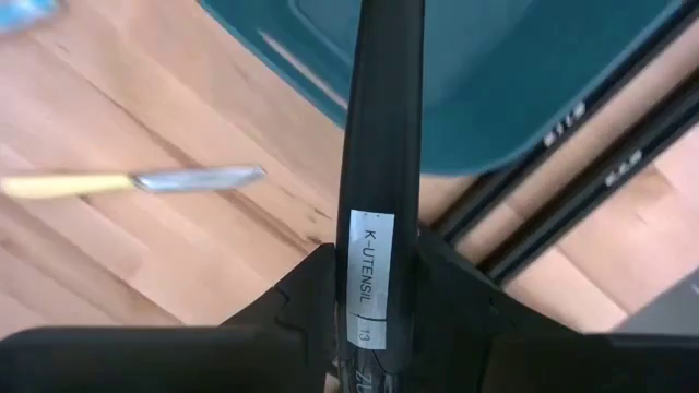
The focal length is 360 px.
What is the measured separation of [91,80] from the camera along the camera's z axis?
26.8cm

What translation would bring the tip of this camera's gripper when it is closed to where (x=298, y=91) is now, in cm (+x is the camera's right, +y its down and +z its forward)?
(-3.1, -6.4, 4.1)

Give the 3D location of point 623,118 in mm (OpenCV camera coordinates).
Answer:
(198, -58, 251)

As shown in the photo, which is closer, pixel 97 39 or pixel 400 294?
pixel 400 294

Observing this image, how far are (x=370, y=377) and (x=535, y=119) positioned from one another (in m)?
0.126

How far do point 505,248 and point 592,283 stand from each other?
0.290 feet

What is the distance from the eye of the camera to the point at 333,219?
0.294m

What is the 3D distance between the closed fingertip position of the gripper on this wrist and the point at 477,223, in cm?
18.6

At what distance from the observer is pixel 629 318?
12.11 inches

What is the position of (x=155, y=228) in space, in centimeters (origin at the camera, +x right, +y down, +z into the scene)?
(-16.5, 2.5, 30.5)

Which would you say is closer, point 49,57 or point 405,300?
point 405,300

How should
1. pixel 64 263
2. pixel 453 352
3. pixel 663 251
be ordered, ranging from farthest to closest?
1. pixel 64 263
2. pixel 663 251
3. pixel 453 352

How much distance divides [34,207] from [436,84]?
1.151 ft

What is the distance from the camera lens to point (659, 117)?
0.243m

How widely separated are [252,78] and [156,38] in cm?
7.5

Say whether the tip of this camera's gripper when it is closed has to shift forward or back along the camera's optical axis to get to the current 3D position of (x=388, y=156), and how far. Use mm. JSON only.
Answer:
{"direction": "back", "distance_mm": 18}

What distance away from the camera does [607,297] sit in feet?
0.985

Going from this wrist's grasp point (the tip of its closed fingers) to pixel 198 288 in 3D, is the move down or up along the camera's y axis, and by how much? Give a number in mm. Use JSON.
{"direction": "down", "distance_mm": 63}

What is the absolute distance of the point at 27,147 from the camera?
288 mm

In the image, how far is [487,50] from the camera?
23.7 centimetres

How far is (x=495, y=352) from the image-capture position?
0.057 metres

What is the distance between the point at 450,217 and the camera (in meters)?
0.271

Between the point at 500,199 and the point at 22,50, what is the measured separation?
0.375 m

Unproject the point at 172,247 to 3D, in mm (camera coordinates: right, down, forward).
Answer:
(-153, 42, 310)

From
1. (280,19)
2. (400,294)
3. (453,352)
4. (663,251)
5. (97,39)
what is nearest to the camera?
(453,352)

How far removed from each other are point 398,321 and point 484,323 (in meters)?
0.038
